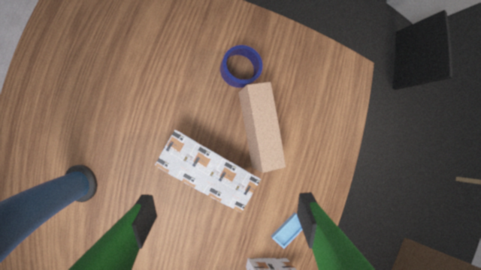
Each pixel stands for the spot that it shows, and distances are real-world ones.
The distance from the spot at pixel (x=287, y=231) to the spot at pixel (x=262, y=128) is 11.6 in.
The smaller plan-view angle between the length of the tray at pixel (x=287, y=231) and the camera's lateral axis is 43 degrees.
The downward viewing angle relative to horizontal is 78 degrees.
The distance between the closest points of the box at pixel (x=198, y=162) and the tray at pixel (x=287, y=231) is 5.4 in.
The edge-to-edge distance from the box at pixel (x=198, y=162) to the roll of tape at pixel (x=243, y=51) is 6.1 in.
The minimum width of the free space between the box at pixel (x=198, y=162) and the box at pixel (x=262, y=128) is 0.5 in.
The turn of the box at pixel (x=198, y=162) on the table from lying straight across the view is 31 degrees.
